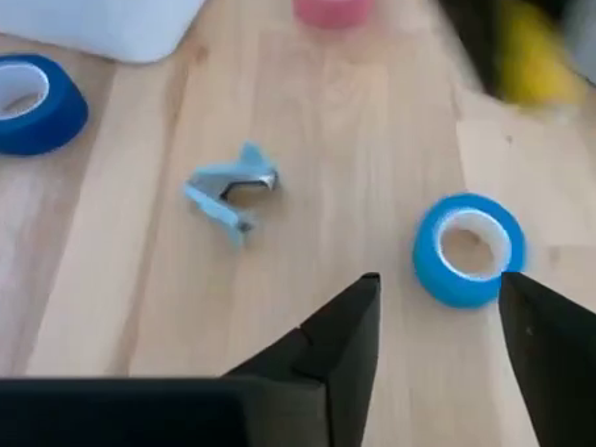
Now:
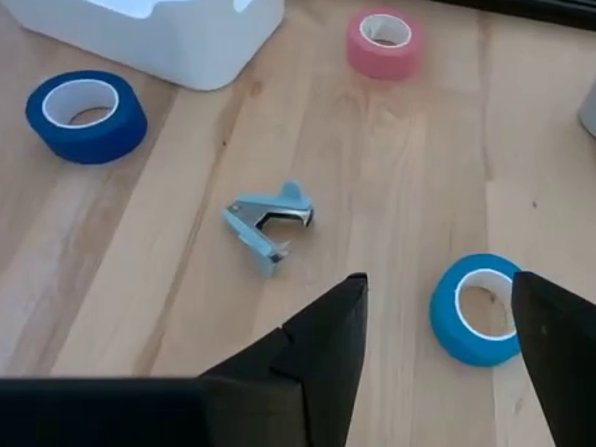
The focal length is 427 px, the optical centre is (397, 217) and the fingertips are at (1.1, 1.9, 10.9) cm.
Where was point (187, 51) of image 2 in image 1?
[119, 20]
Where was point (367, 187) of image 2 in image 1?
[332, 141]
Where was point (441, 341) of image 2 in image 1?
[427, 288]
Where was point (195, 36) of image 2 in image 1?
[121, 1]
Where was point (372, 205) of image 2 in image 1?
[340, 159]
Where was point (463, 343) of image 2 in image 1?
[450, 288]
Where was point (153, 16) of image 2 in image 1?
out of view
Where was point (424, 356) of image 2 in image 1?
[411, 305]
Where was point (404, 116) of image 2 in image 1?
[362, 64]
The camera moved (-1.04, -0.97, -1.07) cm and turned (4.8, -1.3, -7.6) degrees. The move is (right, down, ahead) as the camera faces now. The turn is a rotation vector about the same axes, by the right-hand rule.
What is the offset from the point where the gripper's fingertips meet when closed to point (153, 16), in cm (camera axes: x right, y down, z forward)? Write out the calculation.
In image 1: out of view, so can't triangulate
Estimated depth ≈ 26.0 cm
Right of the camera ≈ -15.1 cm
Down from the camera ≈ -12.4 cm
Offset = (right, down, depth) - fingertips = (-15.1, -12.4, 26.0) - (1.1, 1.9, 10.9) = (-16.2, -14.3, 15.1) cm
Between the fingers? no
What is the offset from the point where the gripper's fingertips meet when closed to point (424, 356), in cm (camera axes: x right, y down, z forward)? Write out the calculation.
In image 1: (411, 305)
Lens distortion: small
With the camera's turn undone = (411, 305) rotated by (-4.8, 1.3, 7.6) degrees = (407, 345)
Parallax in x = 407 - 424 = -17 px
Pixels from centre = 407 - 397 = 10 px
Depth = (focal length · move right - pixels from centre · move ahead) / parallax = (427 · (-1.04) - 10 · (-1.07)) / (-17) = (-444.08 - (-10.7)) / (-17) = -433.38 / (-17) = 25.5 cm
Right of the camera = (x - centre x) · depth / focal length = (424 - 397) · 25.5 / 427 = 1.6 cm
Down from the camera = (y - centre y) · depth / focal length = (356 - 217) · 25.5 / 427 = 8.3 cm
Offset = (right, down, depth) - fingertips = (1.6, 8.3, 25.5) - (1.1, 1.9, 10.9) = (0.5, 6.4, 14.6) cm
Between the fingers? no
